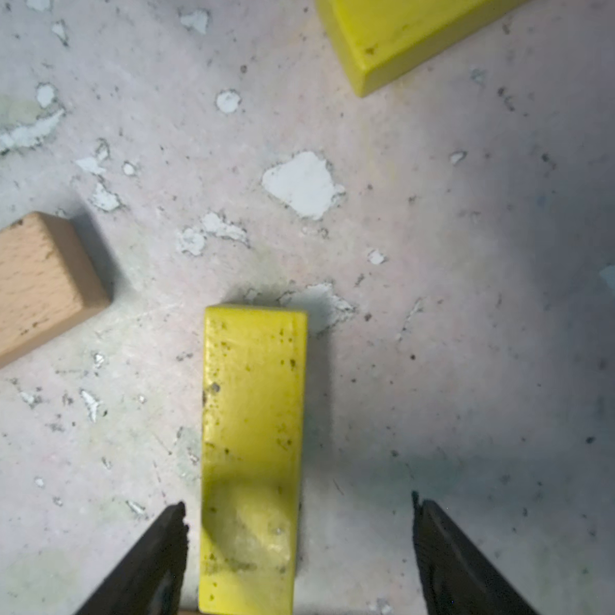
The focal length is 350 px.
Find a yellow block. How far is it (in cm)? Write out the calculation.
Location: (254, 339)
Edges: (202, 460), (299, 463)
Apparent size = sqrt((299 - 202)^2 + (463 - 460)^2) = 97 px
True size: about 2.9 cm
Depth = focal length * true size / apparent size = 350 * 2.9 / 97 = 10.5 cm
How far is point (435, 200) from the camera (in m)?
0.106
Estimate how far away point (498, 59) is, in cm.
10.0
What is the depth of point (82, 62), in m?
0.109
